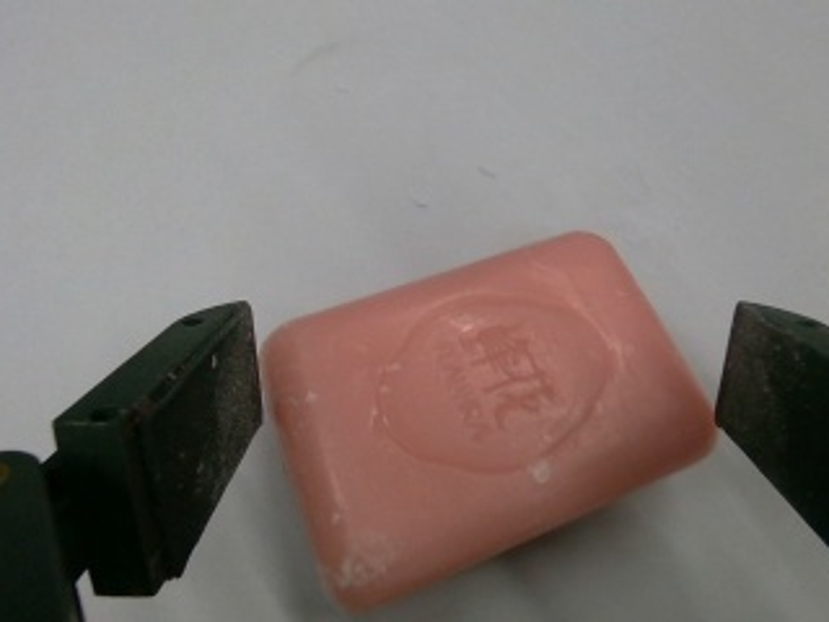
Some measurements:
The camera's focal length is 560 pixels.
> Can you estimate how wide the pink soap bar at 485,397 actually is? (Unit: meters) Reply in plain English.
The breadth of the pink soap bar at 485,397 is about 0.048 m.
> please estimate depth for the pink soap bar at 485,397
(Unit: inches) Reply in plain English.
The pink soap bar at 485,397 sits 3.5 in from the camera.
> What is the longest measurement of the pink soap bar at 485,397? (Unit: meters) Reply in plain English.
Measured end to end, the pink soap bar at 485,397 is approximately 0.073 m.
